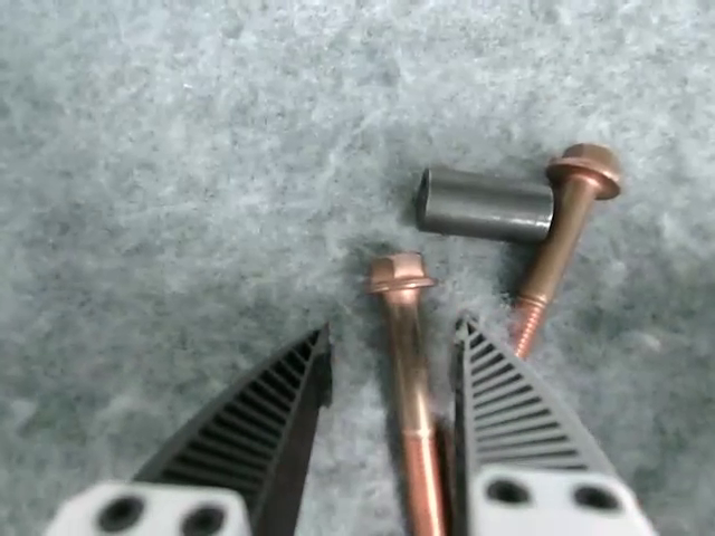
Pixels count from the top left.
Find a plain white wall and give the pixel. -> There isn't a plain white wall in this view.
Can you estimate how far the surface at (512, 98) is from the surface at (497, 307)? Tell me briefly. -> 66 mm
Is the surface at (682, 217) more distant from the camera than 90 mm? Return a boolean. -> True
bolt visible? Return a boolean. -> True
